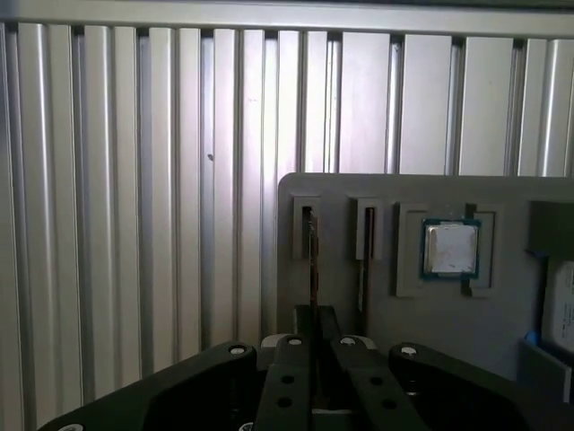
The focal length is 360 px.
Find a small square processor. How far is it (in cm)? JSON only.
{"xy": [449, 240], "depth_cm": 21.2}
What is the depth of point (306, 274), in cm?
22.2
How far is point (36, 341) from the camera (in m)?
0.233
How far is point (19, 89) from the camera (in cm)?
21.8
